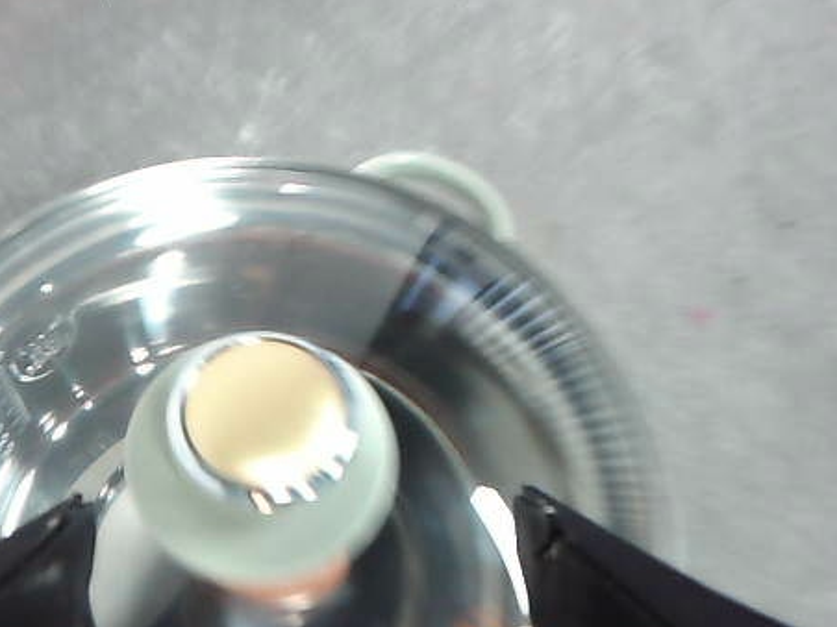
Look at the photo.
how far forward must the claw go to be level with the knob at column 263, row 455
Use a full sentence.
Depth-wise, along the approach, the knob at column 263, row 455 lies in front of the fingers by 0.062 m.
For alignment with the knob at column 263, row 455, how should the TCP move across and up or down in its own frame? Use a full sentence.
In the tool frame, pointing the fingers straight at the knob at column 263, row 455 calls for a shift of 0.009 m left and 0.021 m down.
